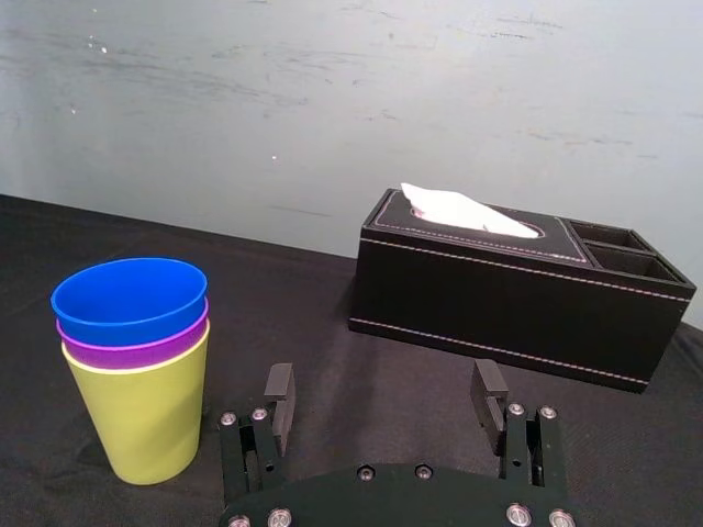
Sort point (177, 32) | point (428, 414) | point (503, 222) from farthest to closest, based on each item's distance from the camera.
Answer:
1. point (177, 32)
2. point (503, 222)
3. point (428, 414)

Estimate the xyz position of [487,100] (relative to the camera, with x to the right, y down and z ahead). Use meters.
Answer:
(0.194, -0.251, 0.635)

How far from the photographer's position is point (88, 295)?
205 millimetres

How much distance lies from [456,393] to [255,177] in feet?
1.892

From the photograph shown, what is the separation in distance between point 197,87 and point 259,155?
0.151 metres

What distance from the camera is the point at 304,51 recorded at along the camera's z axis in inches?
26.11

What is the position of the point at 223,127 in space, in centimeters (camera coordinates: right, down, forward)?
(-22.8, -24.6, 74.2)

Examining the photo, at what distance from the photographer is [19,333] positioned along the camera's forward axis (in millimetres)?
318

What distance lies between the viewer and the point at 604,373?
0.333 m

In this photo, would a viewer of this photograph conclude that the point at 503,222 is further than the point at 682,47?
No

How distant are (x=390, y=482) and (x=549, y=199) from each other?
0.651 m

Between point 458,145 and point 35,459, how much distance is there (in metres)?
0.625

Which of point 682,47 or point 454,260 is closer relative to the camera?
point 454,260

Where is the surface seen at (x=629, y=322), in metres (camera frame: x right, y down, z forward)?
(0.198, 0.038, 0.310)

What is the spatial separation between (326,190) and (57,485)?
1.946ft

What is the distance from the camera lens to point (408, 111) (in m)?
0.666

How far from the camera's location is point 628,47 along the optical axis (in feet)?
1.885

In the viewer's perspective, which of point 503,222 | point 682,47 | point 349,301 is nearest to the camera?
point 503,222

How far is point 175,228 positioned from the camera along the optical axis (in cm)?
51.9

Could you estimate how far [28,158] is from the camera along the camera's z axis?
85.6cm

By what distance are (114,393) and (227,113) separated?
2.111ft

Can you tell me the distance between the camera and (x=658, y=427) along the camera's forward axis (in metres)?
0.303
